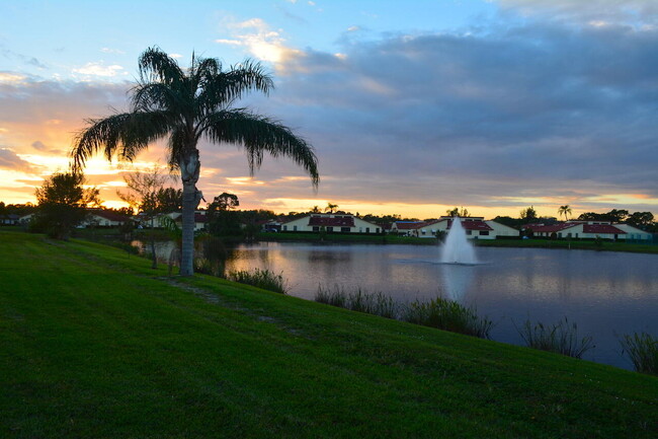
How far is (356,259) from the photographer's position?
45.7m

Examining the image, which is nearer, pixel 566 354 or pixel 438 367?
pixel 438 367

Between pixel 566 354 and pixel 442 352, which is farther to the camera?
pixel 566 354

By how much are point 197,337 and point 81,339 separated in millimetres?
1833

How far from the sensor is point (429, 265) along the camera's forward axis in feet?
130

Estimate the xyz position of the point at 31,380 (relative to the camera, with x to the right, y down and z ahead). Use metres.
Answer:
(-3.65, 1.98, 5.69)

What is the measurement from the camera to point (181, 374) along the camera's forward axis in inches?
242

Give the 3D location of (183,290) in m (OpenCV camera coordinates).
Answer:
(-4.28, 2.09, 13.63)

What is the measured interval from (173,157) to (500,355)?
15.1 m

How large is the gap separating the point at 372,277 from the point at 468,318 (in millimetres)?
14679

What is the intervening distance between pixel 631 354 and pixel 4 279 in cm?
1734

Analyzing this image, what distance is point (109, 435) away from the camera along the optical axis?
4523 millimetres

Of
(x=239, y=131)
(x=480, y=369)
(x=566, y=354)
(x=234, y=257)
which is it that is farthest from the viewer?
(x=234, y=257)

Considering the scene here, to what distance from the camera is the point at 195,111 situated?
16.8 meters

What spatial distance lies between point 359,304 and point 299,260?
85.7 feet

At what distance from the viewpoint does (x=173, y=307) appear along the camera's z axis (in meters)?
10.7

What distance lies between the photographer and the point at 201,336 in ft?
26.9

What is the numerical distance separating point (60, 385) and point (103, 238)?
2515 inches

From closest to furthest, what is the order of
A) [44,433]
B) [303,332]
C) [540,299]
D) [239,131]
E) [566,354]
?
[44,433] < [303,332] < [566,354] < [239,131] < [540,299]

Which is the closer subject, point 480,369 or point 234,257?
point 480,369

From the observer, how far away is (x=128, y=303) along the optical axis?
35.4 feet

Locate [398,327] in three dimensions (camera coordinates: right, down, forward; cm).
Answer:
(163, 255, 1090)

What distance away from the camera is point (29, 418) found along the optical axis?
15.7 ft
